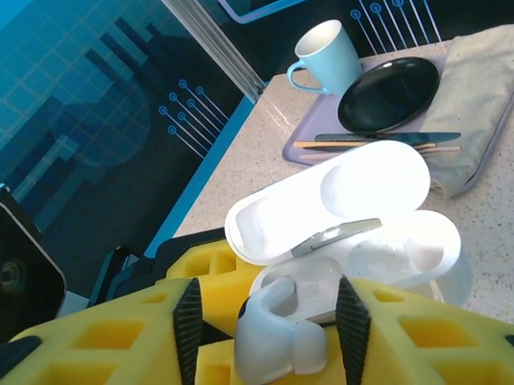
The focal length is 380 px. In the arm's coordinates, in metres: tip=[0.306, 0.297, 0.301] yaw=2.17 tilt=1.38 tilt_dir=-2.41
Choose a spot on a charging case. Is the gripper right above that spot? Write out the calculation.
Charging case: at (406, 261)
Where the gripper would land: (288, 312)
Gap right in the picture ~ 0.030 m
Gap up in the picture ~ 0.007 m
Picture right, in the arm's axes = (cos(yaw), sin(yaw)) = (cos(2.17), sin(2.17)) = (-0.564, 0.826)
Picture up, in the arm's axes = (-sin(yaw), cos(yaw)) = (-0.826, -0.564)
Move = gap right * picture right + gap up * picture up = 0.030 * (-0.564, 0.826) + 0.007 * (-0.826, -0.564) = (-0.023, 0.021) m
Goal = tip + move = (0.306, 0.297) + (-0.023, 0.021) = (0.283, 0.318) m
Length of the move = sqrt((-0.023)**2 + 0.021**2) = 0.031 m
Lined up (within 0.02 m)? 0.031 >= 0.02, so no
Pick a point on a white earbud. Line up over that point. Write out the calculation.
White earbud: at (277, 348)
Where the gripper would land: (288, 312)
Gap right in the picture ~ -0.004 m
Gap up in the picture ~ -0.008 m
Picture right, in the arm's axes = (cos(yaw), sin(yaw)) = (cos(2.17), sin(2.17)) = (-0.564, 0.826)
Picture up, in the arm's axes = (-sin(yaw), cos(yaw)) = (-0.826, -0.564)
Move = gap right * picture right + gap up * picture up = -0.004 * (-0.564, 0.826) + (-0.008) * (-0.826, -0.564) = (0.009, 0.001) m
Goal = tip + move = (0.306, 0.297) + (0.009, 0.001) = (0.315, 0.298) m
Length of the move = sqrt(0.009**2 + 0.001**2) = 0.009 m
Already lined up (within 0.02 m)? 0.009 < 0.02, so yes
